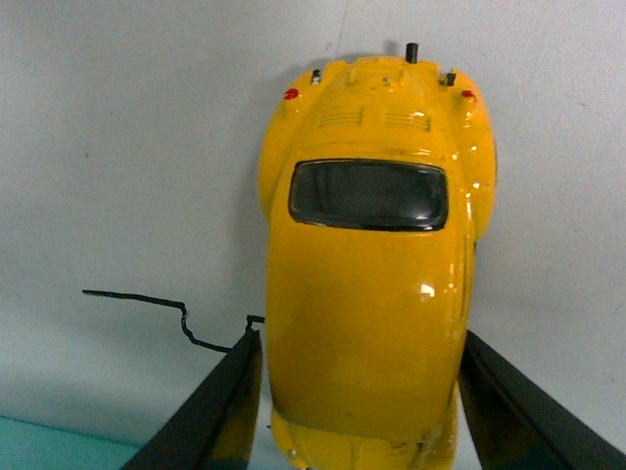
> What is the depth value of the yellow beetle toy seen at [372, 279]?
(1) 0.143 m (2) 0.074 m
(2) 0.074 m
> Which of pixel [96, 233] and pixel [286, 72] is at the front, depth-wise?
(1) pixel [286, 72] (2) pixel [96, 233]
(1) pixel [286, 72]
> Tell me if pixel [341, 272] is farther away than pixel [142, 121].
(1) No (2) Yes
(1) No
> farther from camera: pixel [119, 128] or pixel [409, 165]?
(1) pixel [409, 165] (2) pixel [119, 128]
(2) pixel [119, 128]
